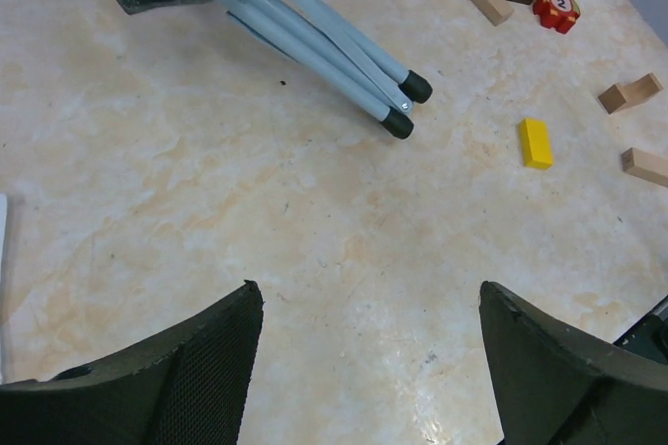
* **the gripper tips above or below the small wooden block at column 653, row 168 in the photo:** Below
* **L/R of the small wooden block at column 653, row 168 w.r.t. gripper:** Right
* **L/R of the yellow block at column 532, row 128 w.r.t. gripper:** Right
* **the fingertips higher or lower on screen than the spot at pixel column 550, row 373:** Higher
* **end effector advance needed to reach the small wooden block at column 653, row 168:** 271 millimeters
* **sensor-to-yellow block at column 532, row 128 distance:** 424 millimeters
